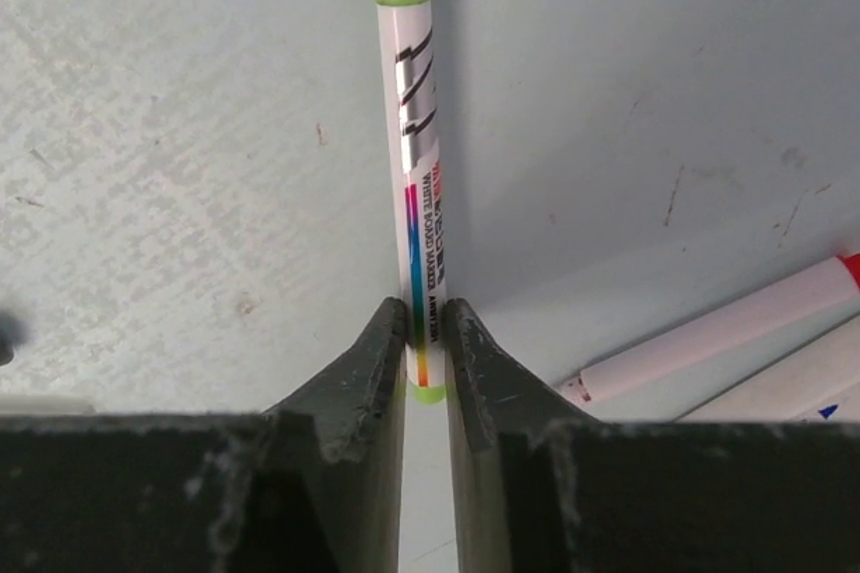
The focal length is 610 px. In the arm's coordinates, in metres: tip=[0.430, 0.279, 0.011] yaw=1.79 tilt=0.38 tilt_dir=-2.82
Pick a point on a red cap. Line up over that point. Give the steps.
Red cap: at (857, 263)
Where the gripper would land: (425, 300)
Gap right in the image ≈ 0.099 m
Gap up in the image ≈ 0.015 m
Image right, in the arm's axes = (cos(yaw), sin(yaw)) = (cos(1.79), sin(1.79)) = (-0.217, 0.976)
Image up, in the arm's axes = (-sin(yaw), cos(yaw)) = (-0.976, -0.217)
Move = gap right · image right + gap up · image up = 0.099 · (-0.217, 0.976) + 0.015 · (-0.976, -0.217) = (-0.036, 0.093) m
Target = tip + move = (0.430, 0.279) + (-0.036, 0.093) = (0.394, 0.372) m
Length of the move = √((-0.036)² + 0.093²) = 0.100 m
Already lined up (within 0.02 m)? 0.100 ≥ 0.02, so no
